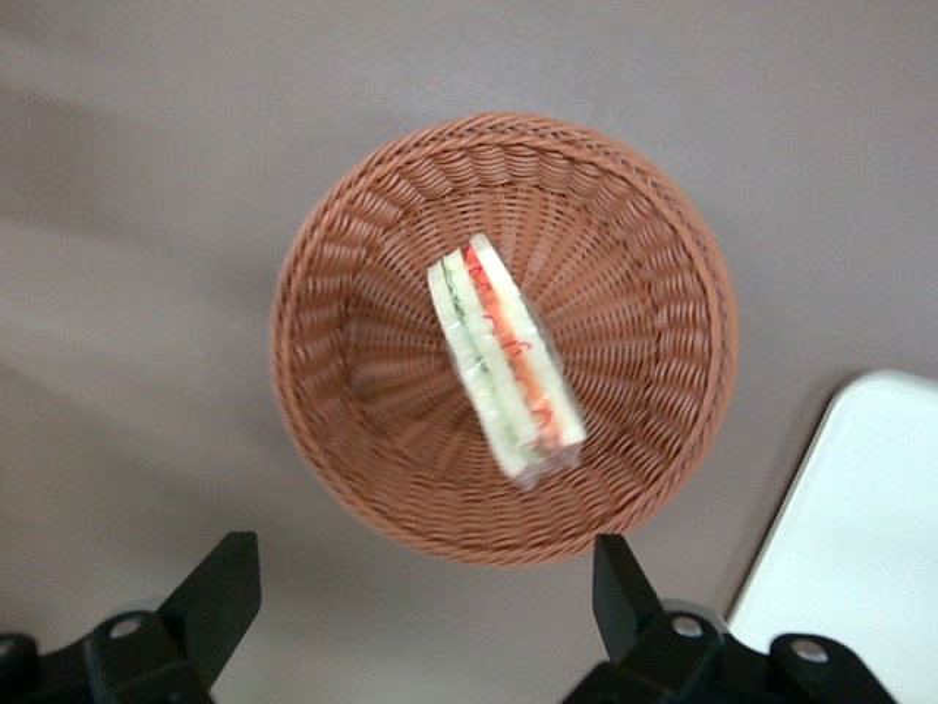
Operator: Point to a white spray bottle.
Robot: I can't answer that: there isn't a white spray bottle in the photo.
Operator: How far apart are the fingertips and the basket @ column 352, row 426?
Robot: 25.4 centimeters from the fingertips.
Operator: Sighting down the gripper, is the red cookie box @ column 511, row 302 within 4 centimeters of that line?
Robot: I don't see the red cookie box anywhere in the frame.
